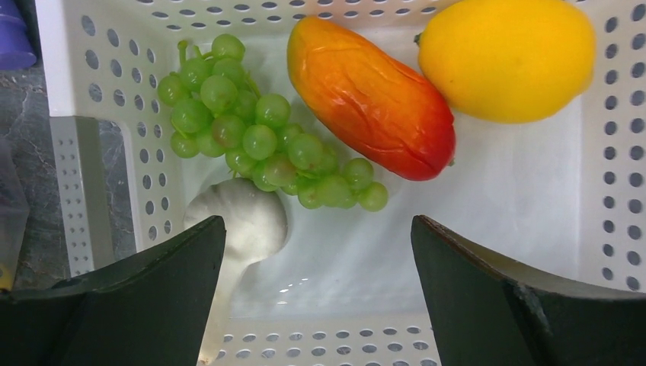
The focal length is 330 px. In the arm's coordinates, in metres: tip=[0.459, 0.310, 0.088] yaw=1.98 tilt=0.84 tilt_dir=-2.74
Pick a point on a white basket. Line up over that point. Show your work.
White basket: at (610, 114)
Going straight down, the gripper lands at: (318, 209)
Error right in the image: about 0.171 m
Error up in the image: about 0.055 m
Image right, in the arm's axes = (cos(yaw), sin(yaw)) = (cos(1.98), sin(1.98)) = (-0.398, 0.917)
Image up, in the arm's axes = (-sin(yaw), cos(yaw)) = (-0.917, -0.398)
Move = error right * image right + error up * image up = 0.171 * (-0.398, 0.917) + 0.055 * (-0.917, -0.398) = (-0.118, 0.135) m
New position = tip + move = (0.459, 0.310) + (-0.118, 0.135) = (0.341, 0.445) m
Distance to move = sqrt((-0.118)^2 + 0.135^2) = 0.179 m
Lined up before the move (within 0.02 m)? 0.179 >= 0.02, so no
